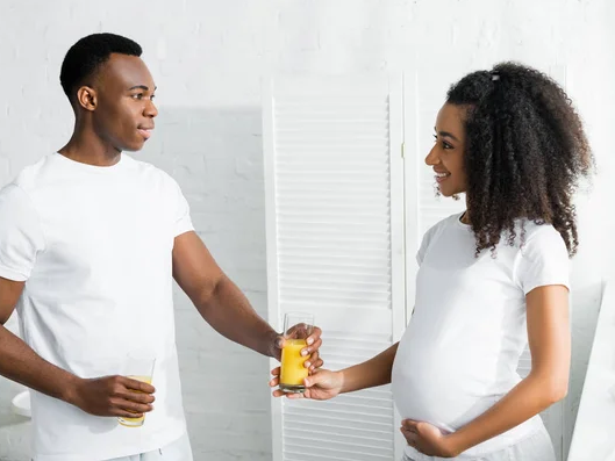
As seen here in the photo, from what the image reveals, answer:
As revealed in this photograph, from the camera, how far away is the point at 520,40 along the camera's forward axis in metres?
3.21

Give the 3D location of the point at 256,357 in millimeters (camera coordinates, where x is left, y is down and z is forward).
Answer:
(202, 500, 3698)

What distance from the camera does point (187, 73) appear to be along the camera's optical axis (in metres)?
3.64

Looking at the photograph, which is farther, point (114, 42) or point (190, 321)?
point (190, 321)

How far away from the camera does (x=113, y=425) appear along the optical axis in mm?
2020

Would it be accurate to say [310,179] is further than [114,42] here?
Yes

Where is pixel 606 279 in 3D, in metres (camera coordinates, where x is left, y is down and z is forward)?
(-1.03, 0.17, 3.26)

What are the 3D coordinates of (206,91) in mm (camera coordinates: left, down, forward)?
(391, -540, 3627)

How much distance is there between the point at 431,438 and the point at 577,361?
5.41ft

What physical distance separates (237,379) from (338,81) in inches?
54.1

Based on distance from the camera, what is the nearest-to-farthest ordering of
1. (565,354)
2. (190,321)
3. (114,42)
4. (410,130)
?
(565,354), (114,42), (410,130), (190,321)

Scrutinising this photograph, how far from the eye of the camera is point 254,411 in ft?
12.3

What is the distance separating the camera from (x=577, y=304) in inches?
127

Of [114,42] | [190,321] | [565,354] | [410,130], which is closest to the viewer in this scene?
[565,354]

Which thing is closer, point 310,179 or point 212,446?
point 310,179

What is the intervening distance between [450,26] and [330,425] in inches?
56.5

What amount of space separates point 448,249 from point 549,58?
155 cm

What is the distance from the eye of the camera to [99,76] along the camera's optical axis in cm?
215

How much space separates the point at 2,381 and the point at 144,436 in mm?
2217

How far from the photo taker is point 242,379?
147 inches

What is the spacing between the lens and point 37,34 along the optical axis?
382 centimetres

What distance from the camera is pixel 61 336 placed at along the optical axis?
2005 millimetres

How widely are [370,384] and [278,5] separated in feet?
6.09
